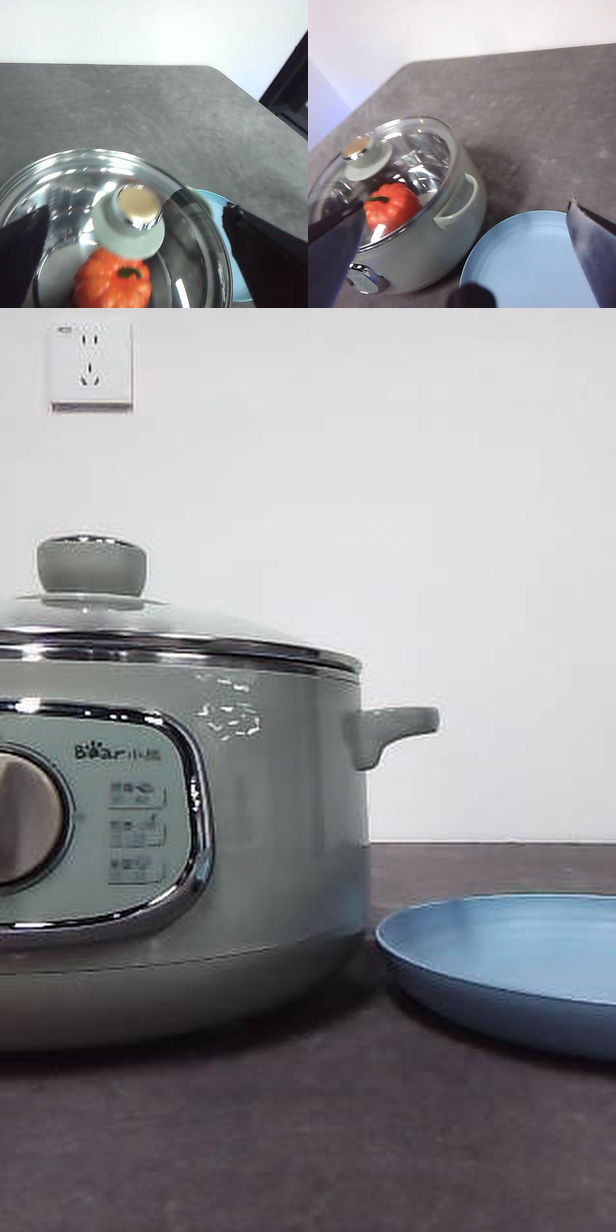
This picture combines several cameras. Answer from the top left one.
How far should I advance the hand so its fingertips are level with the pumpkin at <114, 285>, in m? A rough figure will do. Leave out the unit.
0.11
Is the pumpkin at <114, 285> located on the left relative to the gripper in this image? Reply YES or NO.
YES
